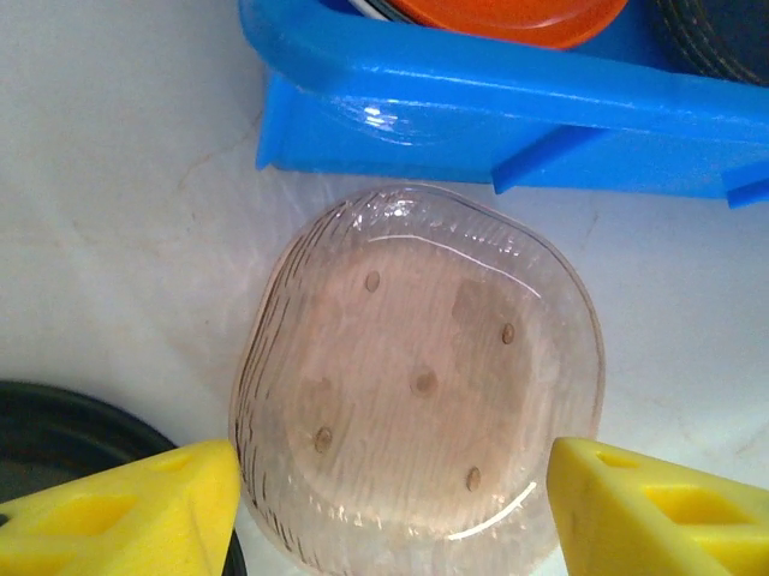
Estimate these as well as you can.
Could you work out how far sideways the hand has to go to line up with the translucent plate at (425, 351)? [millimeters]
14 to the right

What's the along-axis gap between the gripper tips and the blue plastic bin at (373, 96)? [millimeters] Just the number.
38

Operator question: how far should I jog the arm left/right and up/down to center on the blue plastic bin? [millimeters]
4 to the left, 65 up

How much farther forward along the gripper's axis is the dark plate at (63, 437) than the fingertips? [millimeters] Just the number.
33

If you want to line up with the dark plate at (63, 437), is it a left or a right move?
left

How far ahead of the fingertips is the translucent plate at (425, 351), measured along the gripper's pointing direction? [millimeters] Just the number.
94

